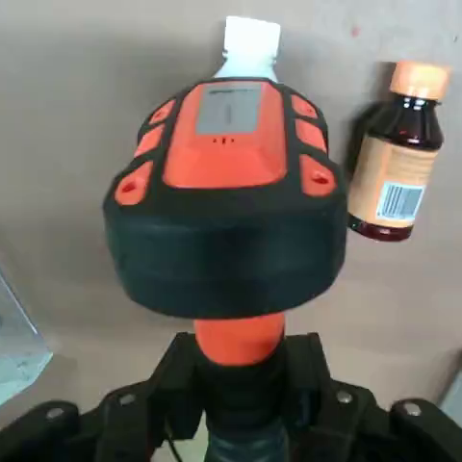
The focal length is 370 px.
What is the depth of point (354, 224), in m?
0.229
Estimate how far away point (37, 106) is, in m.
0.238
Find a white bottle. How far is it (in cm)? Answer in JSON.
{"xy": [251, 40], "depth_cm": 18.7}
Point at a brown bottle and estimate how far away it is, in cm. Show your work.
Location: (396, 168)
Edges: (376, 239), (411, 61)
Size in the image = sqrt((411 - 376)^2 + (239 - 61)^2) = 181 px
True size: about 9.9 cm
Depth = focal length * true size / size in the image = 370 * 9.9 / 181 = 20.2 cm
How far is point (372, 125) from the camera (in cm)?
21.2
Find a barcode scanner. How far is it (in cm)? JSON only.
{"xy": [225, 192], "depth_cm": 8.0}
